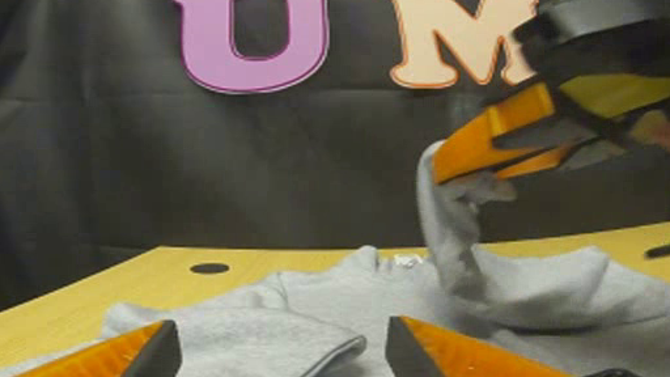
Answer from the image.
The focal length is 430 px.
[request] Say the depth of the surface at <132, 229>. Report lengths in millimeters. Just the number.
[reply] 673
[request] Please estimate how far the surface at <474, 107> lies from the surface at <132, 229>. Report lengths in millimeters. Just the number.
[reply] 648
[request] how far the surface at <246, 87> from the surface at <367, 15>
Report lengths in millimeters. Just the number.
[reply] 257
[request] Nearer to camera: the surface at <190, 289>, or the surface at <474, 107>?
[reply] surface at <190, 289>
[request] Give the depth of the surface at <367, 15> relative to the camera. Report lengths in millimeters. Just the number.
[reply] 675
